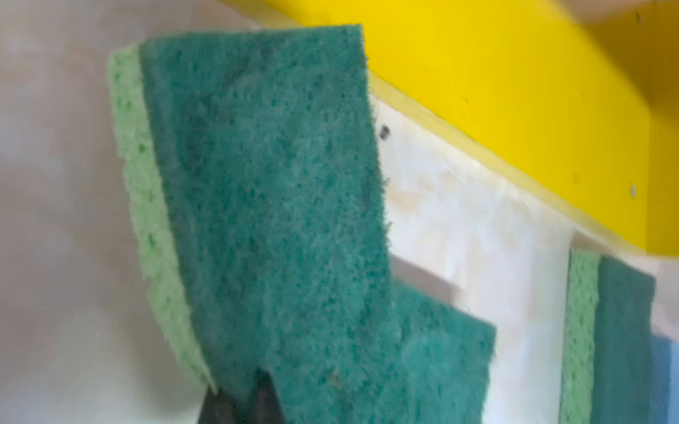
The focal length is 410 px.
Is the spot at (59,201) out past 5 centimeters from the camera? Yes
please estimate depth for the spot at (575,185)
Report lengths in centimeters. 29.1 centimeters
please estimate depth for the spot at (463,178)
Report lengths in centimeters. 23.2 centimeters
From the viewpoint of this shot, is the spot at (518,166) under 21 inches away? Yes
